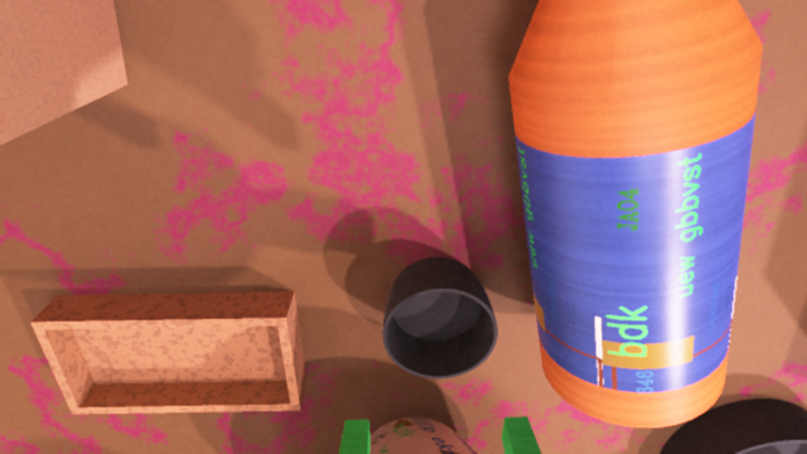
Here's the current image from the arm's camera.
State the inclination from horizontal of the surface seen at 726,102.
22 degrees
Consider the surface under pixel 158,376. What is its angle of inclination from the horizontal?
2 degrees
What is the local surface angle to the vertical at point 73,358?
0 degrees
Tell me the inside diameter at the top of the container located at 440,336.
4 centimeters
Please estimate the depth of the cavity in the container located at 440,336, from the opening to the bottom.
2 centimeters
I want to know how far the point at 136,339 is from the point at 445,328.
12 centimeters
